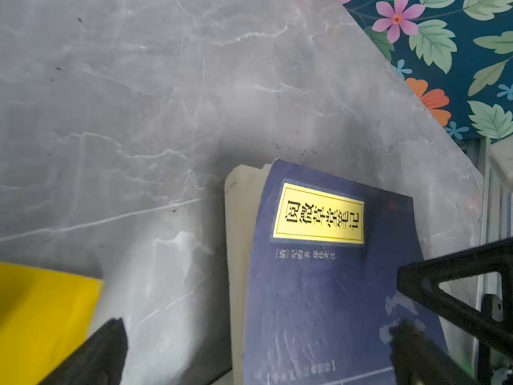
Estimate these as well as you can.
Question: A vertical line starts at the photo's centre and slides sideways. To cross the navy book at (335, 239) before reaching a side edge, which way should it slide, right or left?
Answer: Right.

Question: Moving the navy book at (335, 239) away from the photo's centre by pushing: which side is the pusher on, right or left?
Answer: Left.

